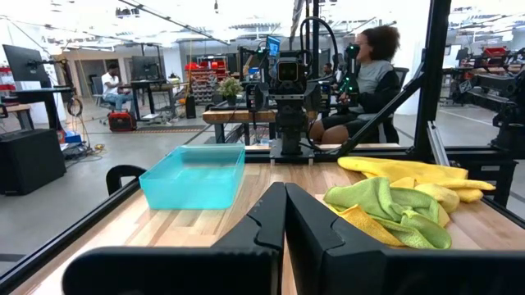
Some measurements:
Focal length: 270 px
How far is the lime green towel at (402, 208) beyond where the jaws currently end, along the gripper axis in cm? Number only.
26.5
Test item: indicate whether the lime green towel is located left or right of the gripper.
right
tell me up or down in the wrist image to point at the lime green towel
down
